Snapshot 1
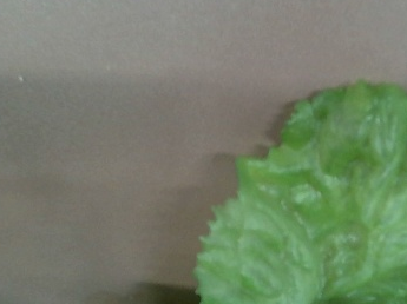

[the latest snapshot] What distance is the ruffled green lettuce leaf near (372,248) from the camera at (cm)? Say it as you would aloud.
fourteen centimetres
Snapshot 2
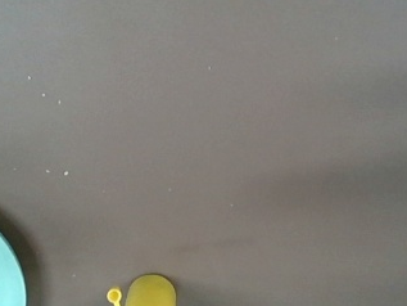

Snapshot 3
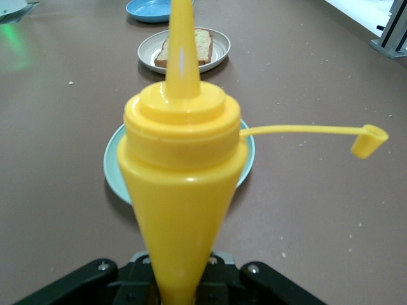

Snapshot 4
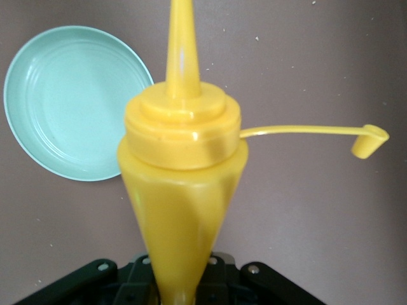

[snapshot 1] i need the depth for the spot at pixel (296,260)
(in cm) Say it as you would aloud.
fourteen centimetres
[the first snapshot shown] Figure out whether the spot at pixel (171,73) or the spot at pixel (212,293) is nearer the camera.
the spot at pixel (212,293)
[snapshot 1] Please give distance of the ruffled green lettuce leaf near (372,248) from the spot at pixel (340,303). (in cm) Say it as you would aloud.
two centimetres
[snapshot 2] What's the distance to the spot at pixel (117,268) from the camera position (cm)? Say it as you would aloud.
fifty centimetres
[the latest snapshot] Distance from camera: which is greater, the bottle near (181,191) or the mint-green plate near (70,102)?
the mint-green plate
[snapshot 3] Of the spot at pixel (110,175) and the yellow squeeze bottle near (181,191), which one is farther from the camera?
the spot at pixel (110,175)
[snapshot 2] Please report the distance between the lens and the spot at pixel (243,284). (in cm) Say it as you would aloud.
forty-nine centimetres
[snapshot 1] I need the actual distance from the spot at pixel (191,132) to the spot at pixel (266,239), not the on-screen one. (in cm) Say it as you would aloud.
four centimetres
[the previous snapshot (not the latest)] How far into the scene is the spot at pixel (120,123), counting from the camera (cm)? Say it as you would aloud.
forty-one centimetres
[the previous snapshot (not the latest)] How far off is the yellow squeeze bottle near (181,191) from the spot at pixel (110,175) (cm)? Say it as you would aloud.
twenty-six centimetres
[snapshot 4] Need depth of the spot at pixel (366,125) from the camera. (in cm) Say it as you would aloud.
thirty-six centimetres
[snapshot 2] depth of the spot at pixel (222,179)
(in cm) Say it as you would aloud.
forty-seven centimetres
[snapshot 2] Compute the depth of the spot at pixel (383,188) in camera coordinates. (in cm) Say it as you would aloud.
forty-seven centimetres
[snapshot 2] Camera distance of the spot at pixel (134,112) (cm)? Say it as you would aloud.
forty-six centimetres
